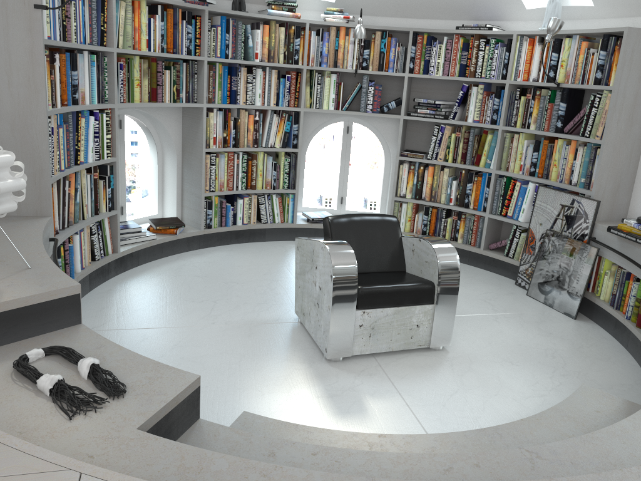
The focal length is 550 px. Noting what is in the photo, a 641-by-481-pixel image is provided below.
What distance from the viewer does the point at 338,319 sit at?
3.10 meters

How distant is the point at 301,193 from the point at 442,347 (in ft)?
9.21

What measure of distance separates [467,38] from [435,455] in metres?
4.14

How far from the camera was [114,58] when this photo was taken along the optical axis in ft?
12.6

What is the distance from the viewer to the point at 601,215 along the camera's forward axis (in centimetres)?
412

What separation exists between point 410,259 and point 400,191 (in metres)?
1.83

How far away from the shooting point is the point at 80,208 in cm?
378

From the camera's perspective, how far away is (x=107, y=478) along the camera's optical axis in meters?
1.21

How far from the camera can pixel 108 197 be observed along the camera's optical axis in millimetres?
4028

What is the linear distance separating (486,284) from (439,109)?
64.0 inches

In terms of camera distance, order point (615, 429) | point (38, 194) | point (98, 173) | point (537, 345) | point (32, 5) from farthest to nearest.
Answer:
point (98, 173)
point (537, 345)
point (38, 194)
point (32, 5)
point (615, 429)

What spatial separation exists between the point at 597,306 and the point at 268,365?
2.47m

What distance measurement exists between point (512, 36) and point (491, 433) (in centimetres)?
359

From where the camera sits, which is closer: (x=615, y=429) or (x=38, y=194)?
(x=615, y=429)

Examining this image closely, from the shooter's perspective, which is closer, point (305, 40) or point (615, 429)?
point (615, 429)

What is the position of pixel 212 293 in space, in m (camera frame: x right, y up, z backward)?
(-0.78, -0.51, -4.03)

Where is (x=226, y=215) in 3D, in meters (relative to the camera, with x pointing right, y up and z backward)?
(-0.87, 0.07, -5.12)

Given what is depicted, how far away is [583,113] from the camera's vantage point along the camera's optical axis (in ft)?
13.8

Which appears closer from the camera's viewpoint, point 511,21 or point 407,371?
point 407,371

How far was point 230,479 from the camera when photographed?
148 centimetres

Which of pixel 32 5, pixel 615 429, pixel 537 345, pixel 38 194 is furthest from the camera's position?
pixel 537 345

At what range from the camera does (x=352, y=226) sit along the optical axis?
3.60 metres

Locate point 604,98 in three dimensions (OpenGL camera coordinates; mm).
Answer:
(2034, 897, -3976)
